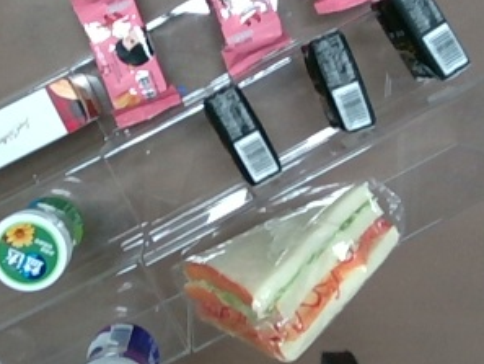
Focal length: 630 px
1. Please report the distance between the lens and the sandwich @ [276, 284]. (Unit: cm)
~35.2 centimetres
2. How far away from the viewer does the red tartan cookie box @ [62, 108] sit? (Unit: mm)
~481 millimetres
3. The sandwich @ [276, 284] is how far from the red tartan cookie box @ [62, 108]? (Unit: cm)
~22.0 centimetres
